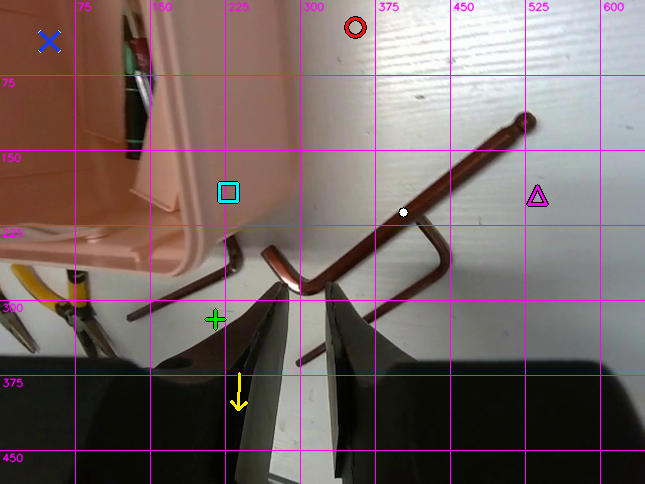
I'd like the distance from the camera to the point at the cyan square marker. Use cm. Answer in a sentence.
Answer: From the lens, the point at the cyan square marker is about 17.8cm away.
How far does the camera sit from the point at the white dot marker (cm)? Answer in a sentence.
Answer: The distance between the lens and the point at the white dot marker is 22.6cm.
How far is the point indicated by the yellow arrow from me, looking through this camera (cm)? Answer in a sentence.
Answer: The camera is separated from the point indicated by the yellow arrow by 6.1cm.
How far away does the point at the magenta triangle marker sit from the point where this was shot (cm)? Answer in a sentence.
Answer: The point at the magenta triangle marker lies at roughly 19.7cm from the camera.
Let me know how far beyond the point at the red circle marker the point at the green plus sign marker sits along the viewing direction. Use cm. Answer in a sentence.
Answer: Seen from the camera, the point at the green plus sign marker lies further off than the point at the red circle marker by about 11.2cm.
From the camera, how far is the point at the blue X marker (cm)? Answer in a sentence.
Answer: The estimated depth of the point at the blue X marker from the camera is 28.5cm.
